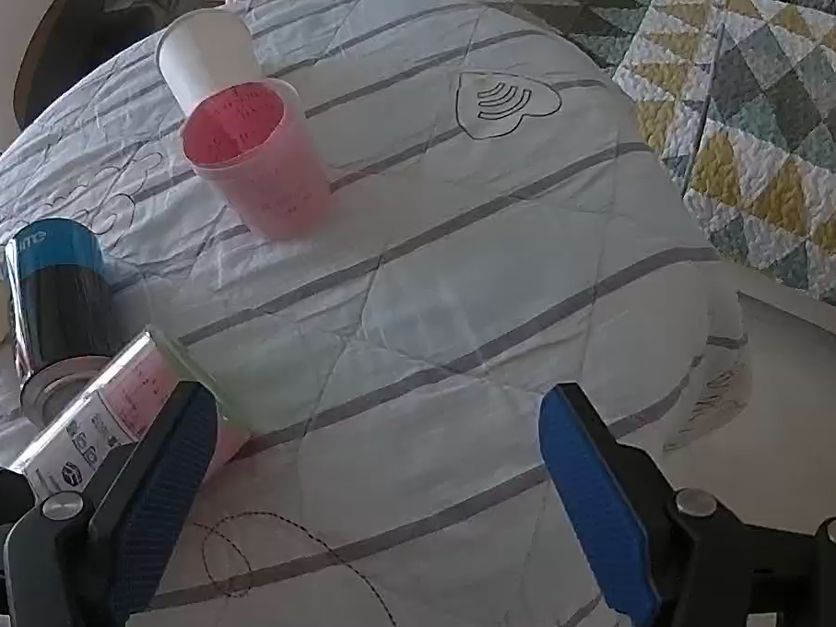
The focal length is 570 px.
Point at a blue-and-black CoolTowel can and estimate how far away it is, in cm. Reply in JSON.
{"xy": [64, 330], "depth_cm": 24.0}
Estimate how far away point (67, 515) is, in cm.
6.9
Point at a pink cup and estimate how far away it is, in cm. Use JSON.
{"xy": [270, 143], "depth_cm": 26.3}
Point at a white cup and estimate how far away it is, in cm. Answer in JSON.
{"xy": [203, 55], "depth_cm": 33.9}
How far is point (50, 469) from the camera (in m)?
0.188
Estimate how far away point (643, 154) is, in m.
0.289
